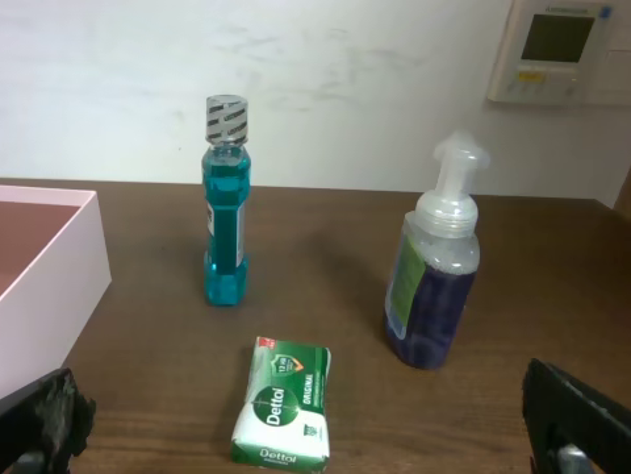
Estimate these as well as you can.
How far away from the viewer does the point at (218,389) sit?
30.1 cm

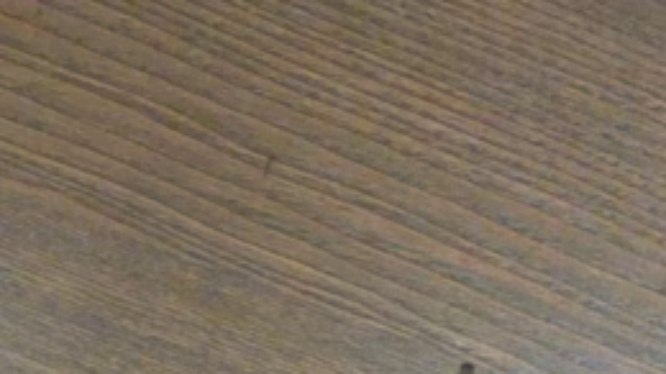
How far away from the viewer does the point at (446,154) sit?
22.2 cm

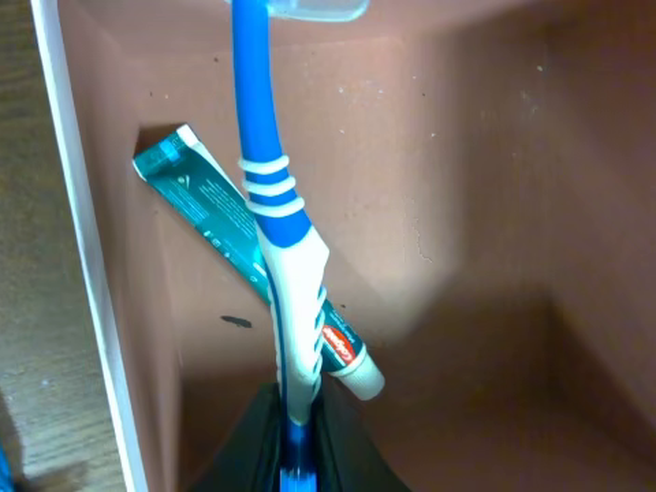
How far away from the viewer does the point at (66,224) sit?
18.6 cm

